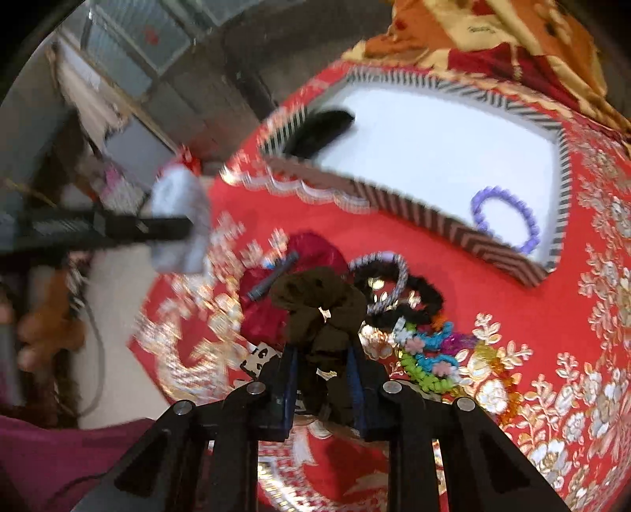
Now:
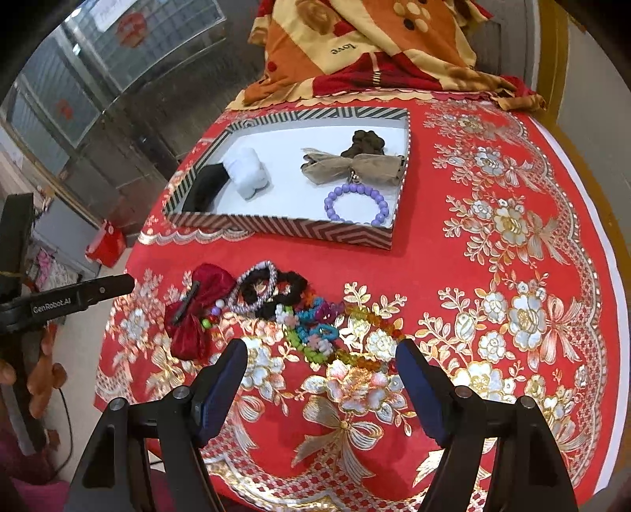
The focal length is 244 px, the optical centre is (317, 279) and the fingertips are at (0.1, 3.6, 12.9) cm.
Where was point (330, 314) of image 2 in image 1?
[456, 346]
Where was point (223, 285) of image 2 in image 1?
[330, 267]
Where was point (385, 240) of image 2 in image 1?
[534, 278]
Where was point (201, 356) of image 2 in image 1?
[278, 346]
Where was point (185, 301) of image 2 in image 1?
[274, 273]
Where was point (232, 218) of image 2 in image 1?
[359, 186]
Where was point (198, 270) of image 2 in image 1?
[300, 239]
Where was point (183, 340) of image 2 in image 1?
[259, 320]
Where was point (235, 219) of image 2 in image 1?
[361, 186]
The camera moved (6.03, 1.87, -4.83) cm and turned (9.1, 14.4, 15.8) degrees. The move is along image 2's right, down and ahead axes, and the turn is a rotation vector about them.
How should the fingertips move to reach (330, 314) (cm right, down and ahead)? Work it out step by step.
Match in image 1: (456, 346)
Lens distortion: too large to triangulate
Estimated depth ≈ 20.6 cm
Right of the camera = (x − centre x) × depth / focal length = (330 − 317) × 20.6 / 244 = 1.1 cm
Down from the camera = (y − centre y) × depth / focal length = (314 − 279) × 20.6 / 244 = 3.0 cm
Offset = (right, down, depth) − fingertips = (1.1, 3.0, 20.6) − (0.1, 3.6, 12.9) = (1.0, -0.6, 7.7) cm
Between the fingers? no
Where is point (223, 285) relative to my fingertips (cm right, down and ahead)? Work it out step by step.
Match in image 1: (330, 267)
Lens distortion: too large to triangulate
Estimated depth ≈ 23.5 cm
Right of the camera ≈ -9.6 cm
Down from the camera ≈ 0.7 cm
Offset = (right, down, depth) − fingertips = (-9.6, 0.7, 23.5) − (0.1, 3.6, 12.9) = (-9.7, -2.9, 10.6) cm
Between the fingers? no
